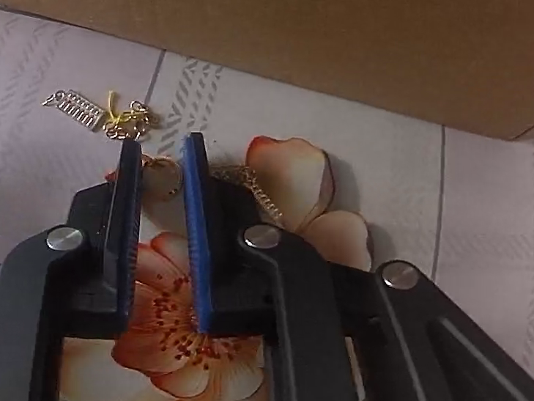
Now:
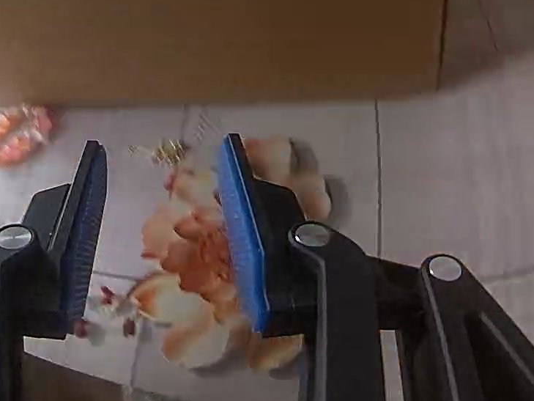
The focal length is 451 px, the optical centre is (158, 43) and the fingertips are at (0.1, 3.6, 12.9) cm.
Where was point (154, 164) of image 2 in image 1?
[94, 129]
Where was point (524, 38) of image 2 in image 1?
out of view
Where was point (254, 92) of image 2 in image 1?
[273, 62]
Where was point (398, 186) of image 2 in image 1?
[459, 255]
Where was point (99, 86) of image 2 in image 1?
out of view
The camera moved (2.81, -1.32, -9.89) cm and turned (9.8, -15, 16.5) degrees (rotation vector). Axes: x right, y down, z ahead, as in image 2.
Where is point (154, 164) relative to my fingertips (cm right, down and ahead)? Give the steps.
Same point in image 1: (94, 129)
Lens distortion: small
Without the rotation = (94, 129) rotated by (-9.8, 15, -16.5) degrees = (251, 211)
Shift in x = 251 - 154 = 97 px
Pixels from centre = 251 - 158 = 93 px
Depth = (focal length · move right - pixels from centre · move ahead) / shift = (451 · 2.81 - 93 · (-9.89)) / 97 = (1267.31 - (-919.77)) / 97 = 2187.08 / 97 = 22.5 cm
Right of the camera = (x - centre x) · depth / focal length = (154 - 158) · 22.5 / 451 = -0.2 cm
Down from the camera = (y - centre y) · depth / focal length = (164 - 43) · 22.5 / 451 = 6.0 cm
Offset = (right, down, depth) - fingertips = (-0.2, 6.0, 22.5) - (0.1, 3.6, 12.9) = (-0.3, 2.4, 9.6) cm
Is that point where the fingertips would close? no
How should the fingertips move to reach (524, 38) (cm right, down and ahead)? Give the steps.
Same point in image 1: out of view, so can't triangulate
Depth by eye ≈ 15.5 cm
Right of the camera ≈ 16.7 cm
Down from the camera ≈ -0.2 cm
Offset = (right, down, depth) - fingertips = (16.7, -0.2, 15.5) - (0.1, 3.6, 12.9) = (16.6, -3.8, 2.6) cm
Is that point where the fingertips would close? no
